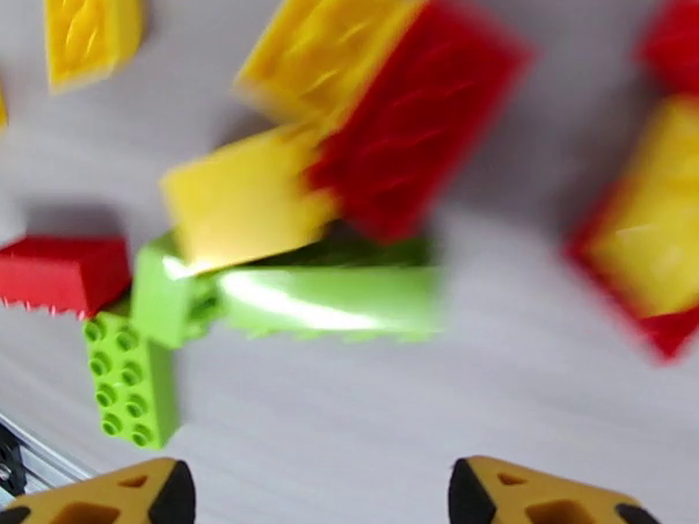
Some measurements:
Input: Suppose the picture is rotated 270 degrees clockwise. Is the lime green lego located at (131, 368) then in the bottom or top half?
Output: bottom
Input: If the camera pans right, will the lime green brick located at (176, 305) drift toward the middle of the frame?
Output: no
